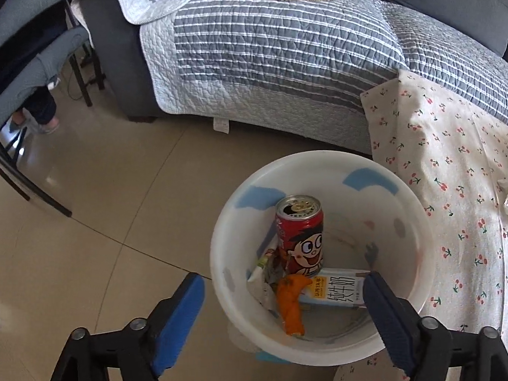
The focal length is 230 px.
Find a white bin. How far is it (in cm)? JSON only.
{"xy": [224, 260], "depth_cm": 18.2}
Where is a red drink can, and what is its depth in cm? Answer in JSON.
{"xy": [300, 237], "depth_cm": 23.4}
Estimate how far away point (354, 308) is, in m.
0.270
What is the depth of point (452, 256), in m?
0.170
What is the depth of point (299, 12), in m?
0.287
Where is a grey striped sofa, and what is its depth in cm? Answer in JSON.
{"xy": [285, 44], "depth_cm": 32.6}
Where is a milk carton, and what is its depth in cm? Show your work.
Pixel: (336, 289)
Edge pixels: (333, 306), (335, 268)
Span in the image = sqrt((335 - 333)^2 + (306 - 268)^2) = 38 px
Actual span ≈ 4.6 cm
Distance from the camera = focal length * actual span / span in the image = 230 * 4.6 / 38 = 27.8 cm
